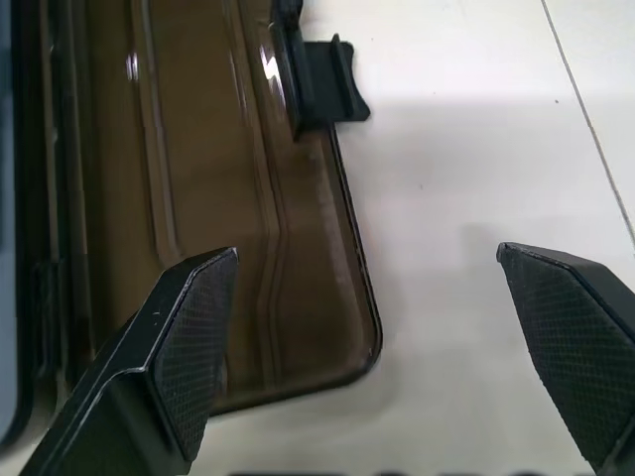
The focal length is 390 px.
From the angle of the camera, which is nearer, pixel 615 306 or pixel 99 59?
pixel 615 306

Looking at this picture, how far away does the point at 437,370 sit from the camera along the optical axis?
0.118 m

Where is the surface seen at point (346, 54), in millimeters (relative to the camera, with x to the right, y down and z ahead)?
(13, -71, 149)

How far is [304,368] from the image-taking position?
11.4 cm

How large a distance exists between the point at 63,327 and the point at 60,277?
0.047 ft

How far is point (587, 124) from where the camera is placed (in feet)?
0.556

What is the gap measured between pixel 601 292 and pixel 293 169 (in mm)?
94

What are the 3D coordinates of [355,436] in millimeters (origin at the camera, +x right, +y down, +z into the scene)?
(12, 57, 111)

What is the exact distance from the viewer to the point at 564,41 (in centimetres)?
18.4

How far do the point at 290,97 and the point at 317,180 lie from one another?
31 mm

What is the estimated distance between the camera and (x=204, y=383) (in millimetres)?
76

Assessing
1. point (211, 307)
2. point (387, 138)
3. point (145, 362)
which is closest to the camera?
point (145, 362)

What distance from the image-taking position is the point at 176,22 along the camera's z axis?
144 millimetres

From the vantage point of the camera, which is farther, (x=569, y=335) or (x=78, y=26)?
(x=78, y=26)

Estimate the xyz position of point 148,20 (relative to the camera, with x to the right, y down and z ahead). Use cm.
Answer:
(-6.1, -8.0, 14.3)

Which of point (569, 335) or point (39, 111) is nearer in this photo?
point (569, 335)

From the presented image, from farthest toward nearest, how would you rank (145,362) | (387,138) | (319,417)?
(387,138) → (319,417) → (145,362)

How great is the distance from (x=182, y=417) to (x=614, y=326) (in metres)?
0.073

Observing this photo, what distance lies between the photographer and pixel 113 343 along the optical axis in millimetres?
62

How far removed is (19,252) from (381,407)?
0.108m

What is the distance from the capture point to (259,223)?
12.7 cm

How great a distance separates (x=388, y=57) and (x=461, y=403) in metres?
0.131

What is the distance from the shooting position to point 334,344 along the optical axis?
118 mm
